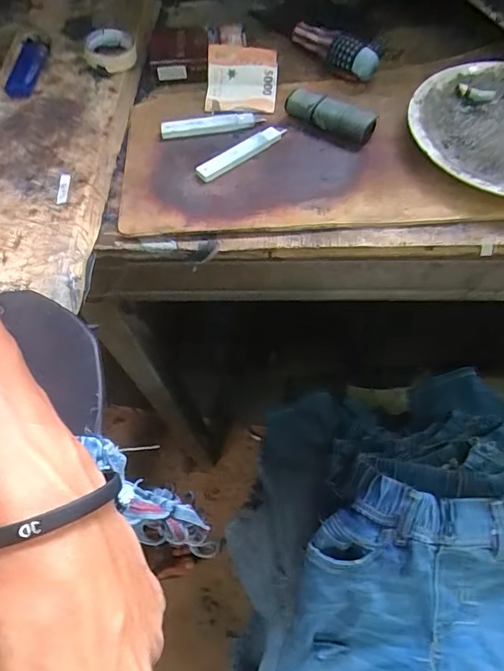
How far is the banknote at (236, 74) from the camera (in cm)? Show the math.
Opposite edges: (207, 77), (277, 77)
Actual span ≈ 6.6 cm
Span in pixels = 277 − 207 = 70 px
Focal length ≈ 460 px
Distance from the camera = focal length × actual span / span in pixels = 460 × 6.6 / 70 = 43.4 cm
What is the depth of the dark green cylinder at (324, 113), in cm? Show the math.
Opposite edges: (286, 98), (372, 133)
Actual span ≈ 8.2 cm
Span in pixels = √((372 − 286)² + (133 − 98)²) = 93 px
Distance from the camera = focal length × actual span / span in pixels = 460 × 8.2 / 93 = 40.6 cm
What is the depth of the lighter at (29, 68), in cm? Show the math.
Opposite edges: (39, 37), (13, 98)
Actual span ≈ 6.4 cm
Span in pixels = √((39 − 13)² + (98 − 37)²) = 66 px
Distance from the camera = focal length × actual span / span in pixels = 460 × 6.4 / 66 = 44.6 cm
